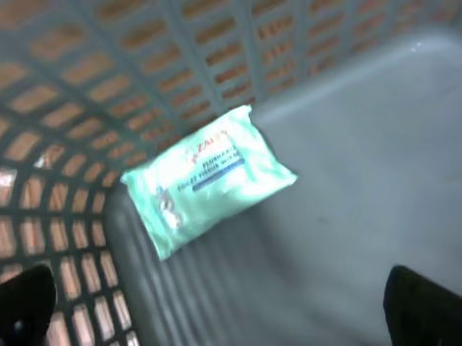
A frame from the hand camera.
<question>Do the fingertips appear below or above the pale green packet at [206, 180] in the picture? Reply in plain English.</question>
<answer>In the picture, the fingertips are below the pale green packet at [206, 180].</answer>
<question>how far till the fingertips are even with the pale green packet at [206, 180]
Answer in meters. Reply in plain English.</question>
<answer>The approach depth from the fingertips to the pale green packet at [206, 180] is about 0.168m.</answer>
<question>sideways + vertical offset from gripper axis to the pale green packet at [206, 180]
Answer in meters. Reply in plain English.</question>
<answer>Aligning the claw with the pale green packet at [206, 180] in gripper coordinates takes 0.007m to the left and 0.050m down.</answer>
